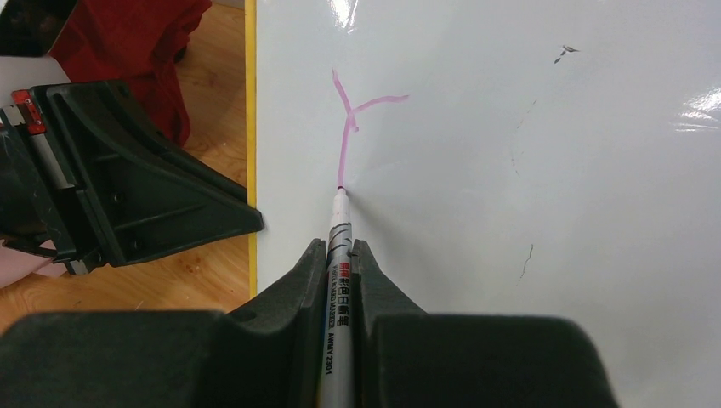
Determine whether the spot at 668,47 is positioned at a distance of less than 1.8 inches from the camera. No
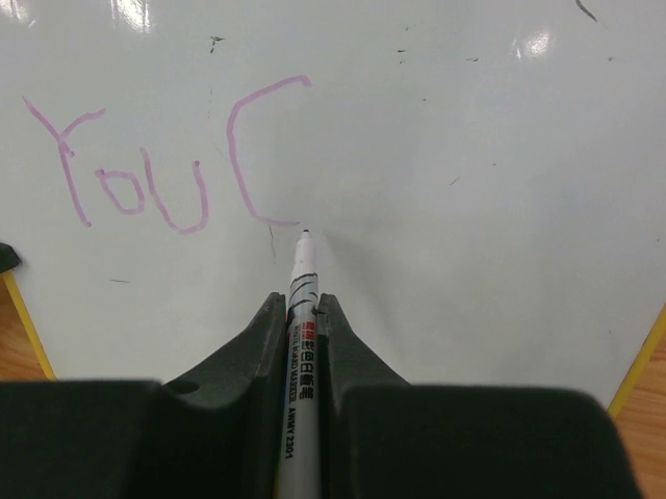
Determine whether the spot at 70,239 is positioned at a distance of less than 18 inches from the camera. Yes
